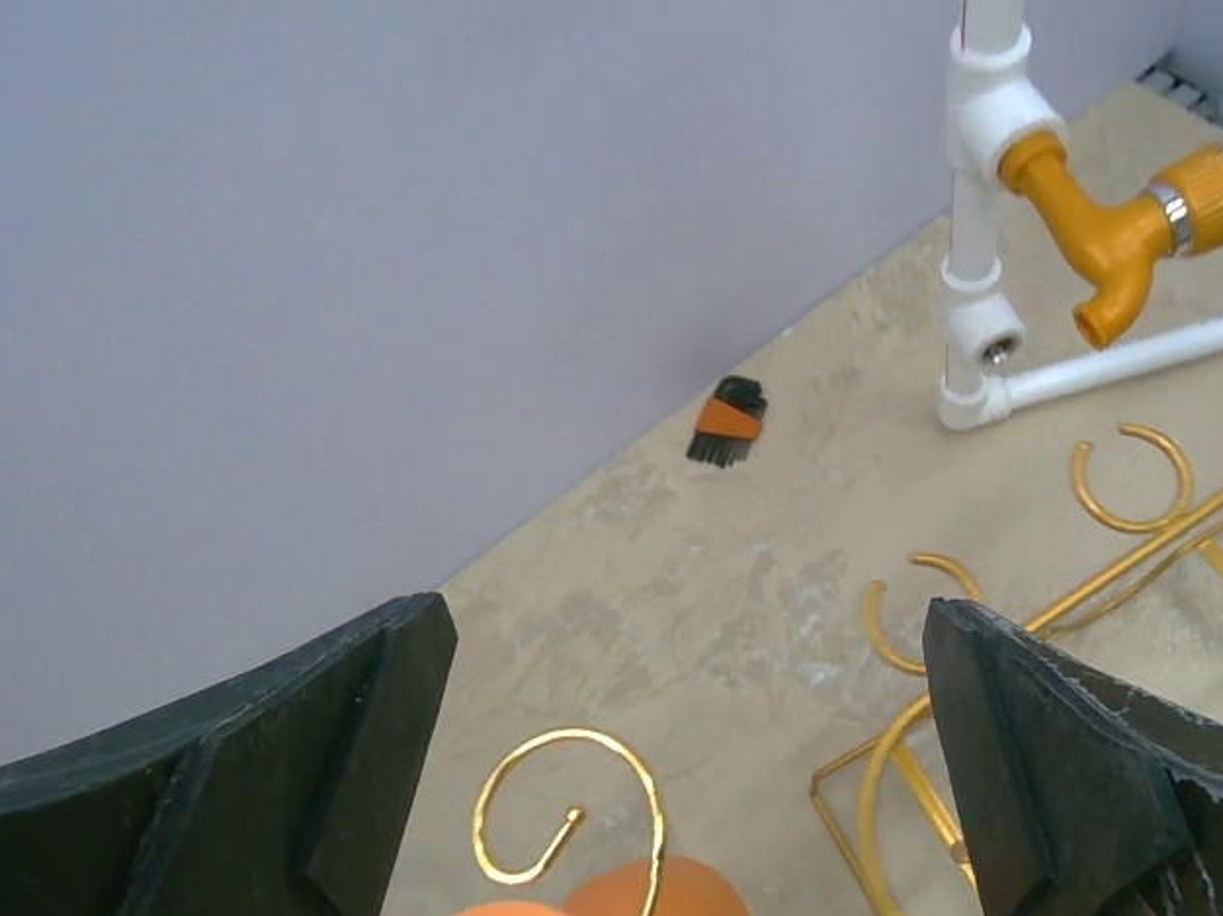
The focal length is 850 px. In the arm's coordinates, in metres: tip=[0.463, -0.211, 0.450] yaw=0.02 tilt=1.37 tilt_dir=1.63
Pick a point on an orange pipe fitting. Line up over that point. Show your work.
Orange pipe fitting: pixel (1194, 209)
Where the gripper would land: (845, 857)
Gap right in the picture ≈ 0.166 m
Gap up in the picture ≈ 0.191 m
Picture right, in the arm's axes = (cos(yaw), sin(yaw)) = (cos(0.02), sin(0.02)) = (1.000, 0.020)
Picture up, in the arm's axes = (-sin(yaw), cos(yaw)) = (-0.020, 1.000)
Move = gap right · picture right + gap up · picture up = 0.166 · (1.000, 0.020) + 0.191 · (-0.020, 1.000) = (0.162, 0.194) m
New position = tip + move = (0.463, -0.211) + (0.162, 0.194) = (0.625, -0.017) m
Distance to move = √(0.162² + 0.194²) = 0.253 m
Lined up before the move (within 0.02 m)? 0.253 ≥ 0.02, so no
